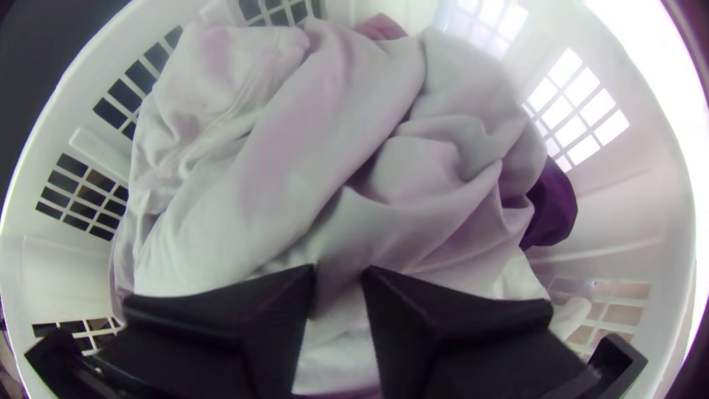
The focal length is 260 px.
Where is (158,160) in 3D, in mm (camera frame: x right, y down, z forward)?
(-126, -31, 147)

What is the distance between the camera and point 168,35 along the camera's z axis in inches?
5.13

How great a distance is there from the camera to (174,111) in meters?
0.14

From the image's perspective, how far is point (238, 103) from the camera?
143 millimetres

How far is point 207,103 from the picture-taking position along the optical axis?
0.14 m

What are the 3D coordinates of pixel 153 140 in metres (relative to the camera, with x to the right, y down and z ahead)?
(-0.132, -0.046, 0.144)

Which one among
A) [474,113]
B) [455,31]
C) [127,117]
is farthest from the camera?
[455,31]

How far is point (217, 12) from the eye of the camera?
5.59 inches

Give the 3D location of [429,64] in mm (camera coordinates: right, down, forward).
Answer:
(63, -95, 146)

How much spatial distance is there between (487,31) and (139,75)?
11.60 inches

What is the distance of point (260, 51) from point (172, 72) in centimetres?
6.7

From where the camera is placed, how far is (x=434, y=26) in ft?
0.64

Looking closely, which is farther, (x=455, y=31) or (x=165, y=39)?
(x=455, y=31)

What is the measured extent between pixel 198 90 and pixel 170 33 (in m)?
0.07

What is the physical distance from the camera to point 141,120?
0.480 feet

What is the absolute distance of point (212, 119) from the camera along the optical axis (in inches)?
5.71

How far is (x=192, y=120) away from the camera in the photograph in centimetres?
14.3

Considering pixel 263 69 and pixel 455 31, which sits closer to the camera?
pixel 263 69

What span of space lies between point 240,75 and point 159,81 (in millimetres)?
67

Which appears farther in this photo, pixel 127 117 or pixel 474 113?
pixel 127 117

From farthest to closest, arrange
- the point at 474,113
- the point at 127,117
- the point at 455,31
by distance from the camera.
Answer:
1. the point at 455,31
2. the point at 127,117
3. the point at 474,113

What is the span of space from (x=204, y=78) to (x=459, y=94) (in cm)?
16.0

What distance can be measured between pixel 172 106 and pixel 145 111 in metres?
0.04
